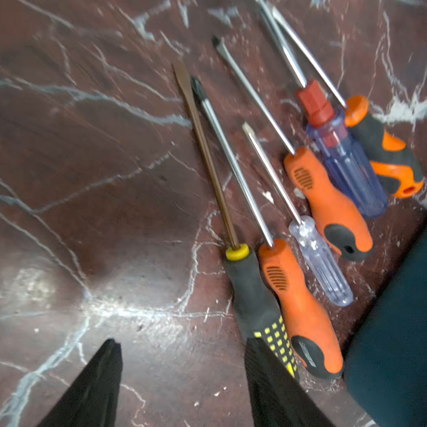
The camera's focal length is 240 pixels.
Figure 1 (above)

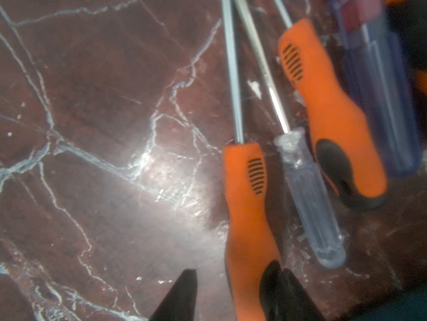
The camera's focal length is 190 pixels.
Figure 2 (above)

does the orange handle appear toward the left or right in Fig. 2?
Right.
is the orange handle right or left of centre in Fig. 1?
Right.
